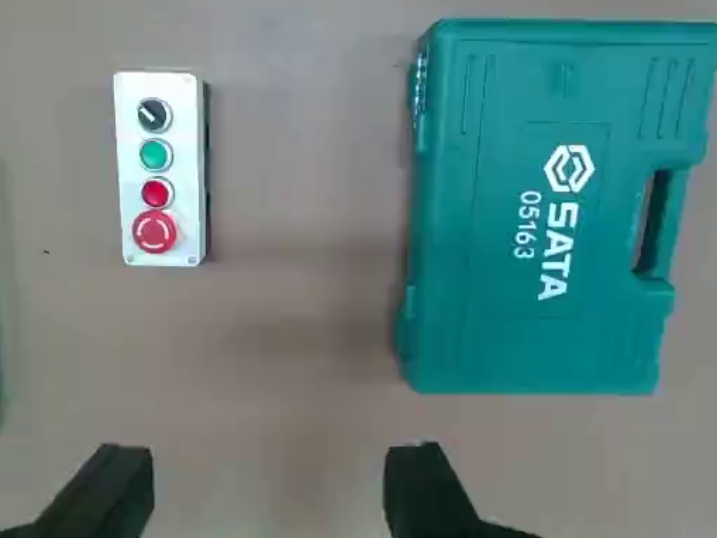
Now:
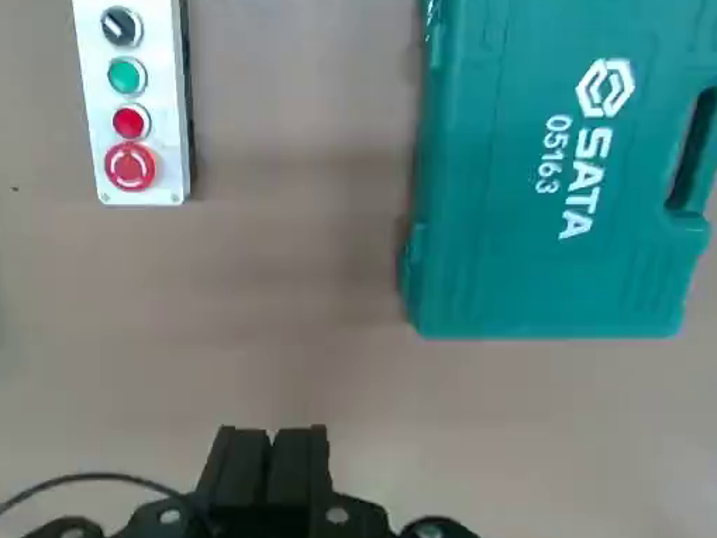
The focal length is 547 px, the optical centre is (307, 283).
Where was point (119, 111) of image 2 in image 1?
[147, 184]
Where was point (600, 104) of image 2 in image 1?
[566, 182]
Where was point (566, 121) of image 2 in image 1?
[538, 196]
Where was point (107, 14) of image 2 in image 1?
[143, 104]
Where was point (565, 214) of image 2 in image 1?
[542, 278]
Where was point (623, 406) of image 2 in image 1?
[614, 466]
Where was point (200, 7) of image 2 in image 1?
[221, 101]
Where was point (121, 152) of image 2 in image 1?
[147, 219]
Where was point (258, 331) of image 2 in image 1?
[263, 387]
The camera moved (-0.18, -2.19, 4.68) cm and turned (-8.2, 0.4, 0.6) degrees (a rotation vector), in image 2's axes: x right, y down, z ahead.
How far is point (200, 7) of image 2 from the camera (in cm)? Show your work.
Match in image 1: (221, 101)
Lens distortion: small
Without the rotation = (221, 101) rotated by (8.2, -0.4, -0.6) degrees = (209, 10)
Shift in x = 209 - 200 = 9 px, too small to triangulate
Estimated depth: about 45.0 cm
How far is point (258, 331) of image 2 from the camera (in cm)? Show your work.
Match in image 1: (263, 387)
Lens distortion: small
Without the rotation = (263, 387) rotated by (8.2, -0.4, -0.6) degrees = (261, 308)
Shift in y = 308 - 331 = -23 px
Pixels from centre = 308 - 283 = 25 px
Depth = (focal length * move down - pixels from centre * move ahead) / shift = (547 * (-2.19) - 25 * 4.68) / (-23) = (-1197.93 - 117) / (-23) = -1314.93 / (-23) = 57.2 cm
